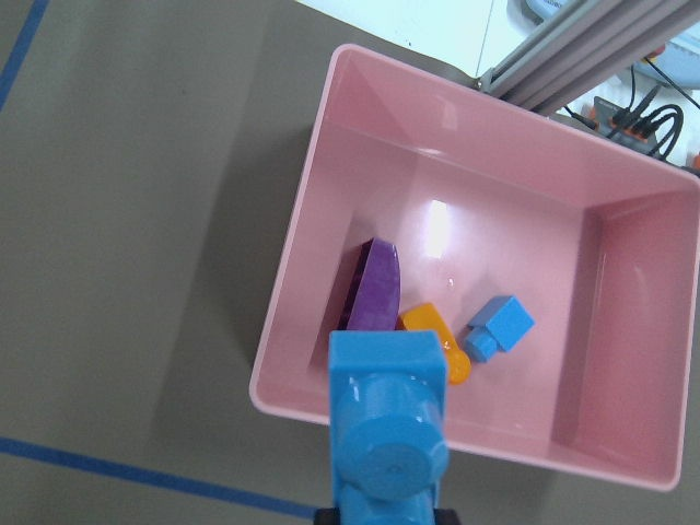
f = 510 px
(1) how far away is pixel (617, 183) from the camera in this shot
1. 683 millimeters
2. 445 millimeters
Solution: 2.
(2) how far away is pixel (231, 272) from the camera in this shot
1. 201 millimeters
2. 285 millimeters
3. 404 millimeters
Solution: 3.
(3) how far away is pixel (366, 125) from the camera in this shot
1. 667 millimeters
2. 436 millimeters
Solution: 2.
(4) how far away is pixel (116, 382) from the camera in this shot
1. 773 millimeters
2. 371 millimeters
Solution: 2.
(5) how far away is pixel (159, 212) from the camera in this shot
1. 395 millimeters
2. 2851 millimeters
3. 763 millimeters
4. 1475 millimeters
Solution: 1.
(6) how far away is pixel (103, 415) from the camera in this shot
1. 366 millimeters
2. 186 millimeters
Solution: 1.
